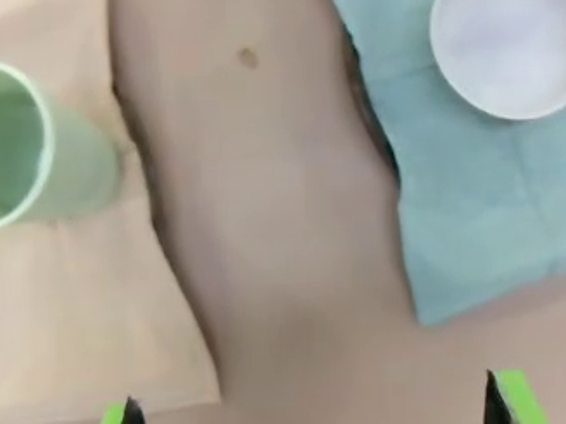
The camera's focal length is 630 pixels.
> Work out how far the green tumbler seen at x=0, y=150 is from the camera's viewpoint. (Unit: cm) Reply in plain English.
The z-distance from the camera to the green tumbler seen at x=0, y=150 is 37.4 centimetres.
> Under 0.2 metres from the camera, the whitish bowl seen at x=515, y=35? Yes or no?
No.
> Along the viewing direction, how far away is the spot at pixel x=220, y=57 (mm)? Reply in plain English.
Along the camera's viewing axis, the spot at pixel x=220, y=57 is 442 millimetres out.
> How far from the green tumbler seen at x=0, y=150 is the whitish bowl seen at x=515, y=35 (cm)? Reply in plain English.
The 3D distance between the whitish bowl seen at x=515, y=35 and the green tumbler seen at x=0, y=150 comes to 35.8 centimetres.
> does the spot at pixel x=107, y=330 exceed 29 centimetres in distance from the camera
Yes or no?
Yes.
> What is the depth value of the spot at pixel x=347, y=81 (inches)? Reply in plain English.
The spot at pixel x=347, y=81 lies at roughly 17.6 inches from the camera.
